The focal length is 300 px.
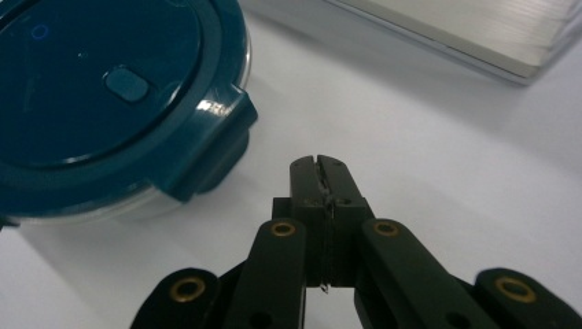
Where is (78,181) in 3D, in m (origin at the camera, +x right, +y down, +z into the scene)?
(-0.084, 0.007, 0.118)

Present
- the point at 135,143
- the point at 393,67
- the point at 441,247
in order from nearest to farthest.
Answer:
the point at 135,143 → the point at 441,247 → the point at 393,67

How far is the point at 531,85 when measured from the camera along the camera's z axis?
7.26 inches

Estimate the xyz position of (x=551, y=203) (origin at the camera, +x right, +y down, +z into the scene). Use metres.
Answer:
(0.141, 0.021, 0.160)

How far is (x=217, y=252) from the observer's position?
0.17 meters

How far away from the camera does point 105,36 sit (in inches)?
5.60

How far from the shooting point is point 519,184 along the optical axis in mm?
165

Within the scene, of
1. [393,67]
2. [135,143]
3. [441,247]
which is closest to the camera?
[135,143]

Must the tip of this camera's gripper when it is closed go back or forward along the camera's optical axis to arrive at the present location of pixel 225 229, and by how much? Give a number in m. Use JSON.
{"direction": "forward", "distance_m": 0.063}

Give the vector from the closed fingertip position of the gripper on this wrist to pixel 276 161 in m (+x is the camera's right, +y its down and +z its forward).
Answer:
(-0.017, -0.011, 0.076)

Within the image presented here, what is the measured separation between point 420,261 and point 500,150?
15.0 cm

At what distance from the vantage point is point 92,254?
177 mm

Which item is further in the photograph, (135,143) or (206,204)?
(206,204)

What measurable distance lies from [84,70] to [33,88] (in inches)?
0.95

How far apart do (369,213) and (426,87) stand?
145mm

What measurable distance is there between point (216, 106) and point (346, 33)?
0.14 meters

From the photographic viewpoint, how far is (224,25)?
14.3 cm

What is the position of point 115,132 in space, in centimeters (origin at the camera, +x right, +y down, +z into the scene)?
(-7.2, -1.4, 12.3)

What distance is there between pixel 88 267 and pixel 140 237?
0.03 metres

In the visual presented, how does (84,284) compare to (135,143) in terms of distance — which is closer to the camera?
(135,143)

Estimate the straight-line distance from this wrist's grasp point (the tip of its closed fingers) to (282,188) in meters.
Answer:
0.07

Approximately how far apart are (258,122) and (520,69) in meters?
0.16

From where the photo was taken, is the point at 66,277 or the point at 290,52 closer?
the point at 66,277

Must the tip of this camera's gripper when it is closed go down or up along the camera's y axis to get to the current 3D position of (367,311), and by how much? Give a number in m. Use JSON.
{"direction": "down", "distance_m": 0.026}

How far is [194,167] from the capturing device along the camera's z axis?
0.12 metres

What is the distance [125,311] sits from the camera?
16.3 cm

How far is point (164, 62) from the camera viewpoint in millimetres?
134
